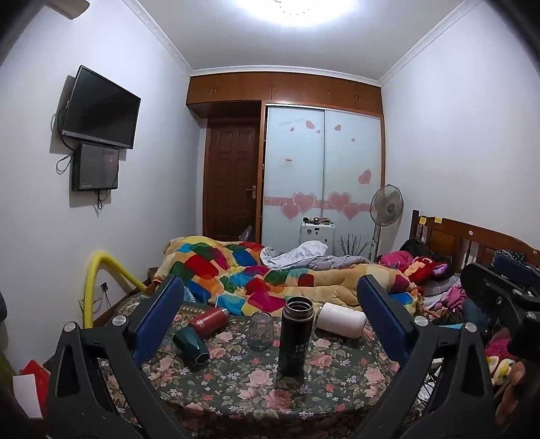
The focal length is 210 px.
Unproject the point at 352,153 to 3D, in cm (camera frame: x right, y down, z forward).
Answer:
(98.8, -78.3, 230.4)

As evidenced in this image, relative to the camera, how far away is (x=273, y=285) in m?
1.01

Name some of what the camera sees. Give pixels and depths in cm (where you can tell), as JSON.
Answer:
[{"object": "red bottle", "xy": [209, 320], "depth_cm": 51.2}, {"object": "dark green cup", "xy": [190, 344], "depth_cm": 39.7}, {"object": "clear glass cup", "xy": [260, 331]}, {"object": "black flask", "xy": [294, 337], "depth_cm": 35.1}, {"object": "floral table", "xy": [337, 381], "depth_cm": 34.7}, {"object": "white cup", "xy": [341, 324], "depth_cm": 49.0}]

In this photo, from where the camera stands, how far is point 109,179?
1079mm

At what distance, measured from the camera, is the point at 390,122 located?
2.04m

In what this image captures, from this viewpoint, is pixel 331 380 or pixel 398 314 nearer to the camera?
pixel 398 314

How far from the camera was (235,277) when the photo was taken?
1.07m

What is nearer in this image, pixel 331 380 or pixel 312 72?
pixel 331 380

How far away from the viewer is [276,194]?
2.43 m

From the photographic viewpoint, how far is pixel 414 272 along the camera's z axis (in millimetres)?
1012

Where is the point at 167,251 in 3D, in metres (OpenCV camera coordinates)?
(-0.636, 0.210, 1.160)

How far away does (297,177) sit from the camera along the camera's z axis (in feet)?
7.83

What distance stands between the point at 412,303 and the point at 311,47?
240.3 centimetres

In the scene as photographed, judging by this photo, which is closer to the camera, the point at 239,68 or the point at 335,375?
the point at 335,375

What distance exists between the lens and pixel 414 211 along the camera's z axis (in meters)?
1.56

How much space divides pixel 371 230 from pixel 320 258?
1583mm

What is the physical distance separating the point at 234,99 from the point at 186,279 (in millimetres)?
2225

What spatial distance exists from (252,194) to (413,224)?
2.17m
